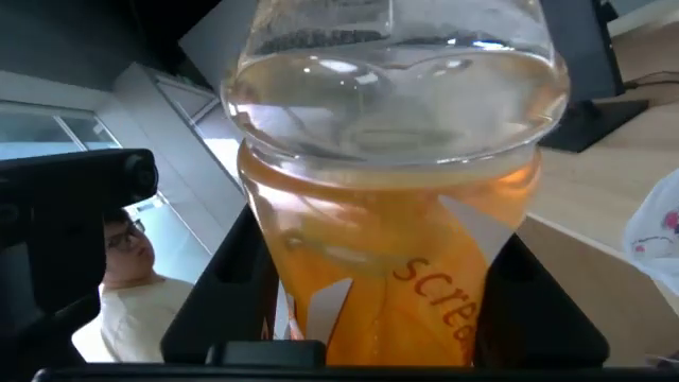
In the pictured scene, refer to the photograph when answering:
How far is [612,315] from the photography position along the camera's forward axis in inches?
45.89

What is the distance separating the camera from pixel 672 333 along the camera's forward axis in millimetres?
1142

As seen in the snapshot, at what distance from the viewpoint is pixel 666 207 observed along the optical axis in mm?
391

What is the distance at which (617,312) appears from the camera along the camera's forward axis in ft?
3.807

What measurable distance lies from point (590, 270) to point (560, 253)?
0.366 feet

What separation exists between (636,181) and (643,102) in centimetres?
31.0

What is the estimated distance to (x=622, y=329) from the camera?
116.7 centimetres

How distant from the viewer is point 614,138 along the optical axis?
2.411 ft

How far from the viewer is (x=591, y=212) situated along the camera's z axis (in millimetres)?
581

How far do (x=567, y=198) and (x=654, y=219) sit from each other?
29.5 centimetres

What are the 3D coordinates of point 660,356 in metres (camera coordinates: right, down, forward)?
(1.091, 0.551, 1.160)

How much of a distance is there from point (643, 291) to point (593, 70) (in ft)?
2.879

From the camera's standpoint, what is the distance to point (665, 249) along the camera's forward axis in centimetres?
37.4

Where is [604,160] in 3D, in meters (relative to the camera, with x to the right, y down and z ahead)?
(0.540, -0.063, 0.691)

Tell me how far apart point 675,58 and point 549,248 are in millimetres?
629

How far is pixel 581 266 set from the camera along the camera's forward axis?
3.789 ft

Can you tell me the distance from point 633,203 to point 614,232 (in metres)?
0.068

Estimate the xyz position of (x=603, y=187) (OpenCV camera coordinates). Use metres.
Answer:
(0.481, -0.009, 0.618)
